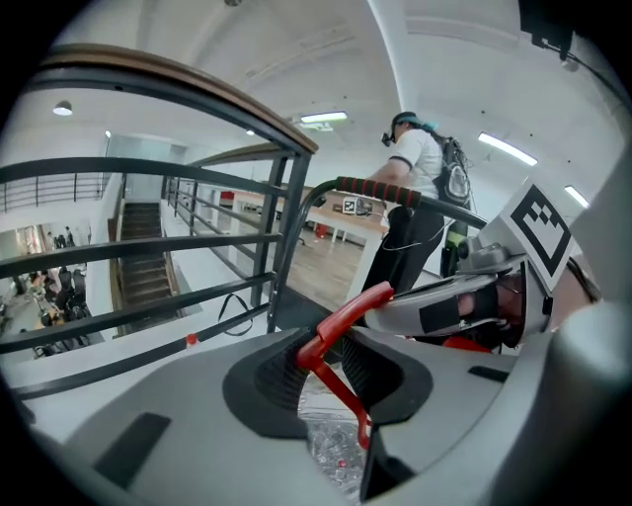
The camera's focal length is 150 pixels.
Operator: Estimate how far from the lens the surface at (219, 288) is. Answer in metres. No need to be exact.
Robot: 0.45
Operator: I'm trying to tell which is farther from the camera, the surface at (307, 144) or the surface at (355, 125).
Robot: surface at (355, 125)
Operator: What's farther from the viewpoint: the surface at (306, 313) or the surface at (376, 145)?
Robot: surface at (376, 145)
Operator: Estimate the distance from the camera to the surface at (206, 160). Answer in metres. No need to be exact.
Robot: 1.06
Operator: If I drew a straight line from the surface at (376, 145) to the surface at (355, 125), how long would it be (metres)? No need to be exact.
Robot: 0.85
Operator: Between the surface at (206, 160) and the surface at (307, 144), what's the distance (metres)? No need to be exact.
Robot: 1.22
Operator: Estimate the distance from the camera to the surface at (364, 129). Answer in metres. No need to be exact.
Robot: 3.22
